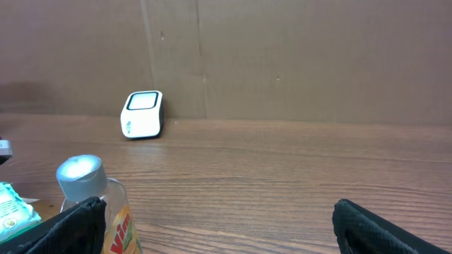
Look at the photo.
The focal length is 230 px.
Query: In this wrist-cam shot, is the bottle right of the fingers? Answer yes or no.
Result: no
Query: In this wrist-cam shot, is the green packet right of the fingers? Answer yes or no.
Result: no
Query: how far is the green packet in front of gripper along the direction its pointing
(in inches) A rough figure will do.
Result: 6
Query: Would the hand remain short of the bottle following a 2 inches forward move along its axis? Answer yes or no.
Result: yes
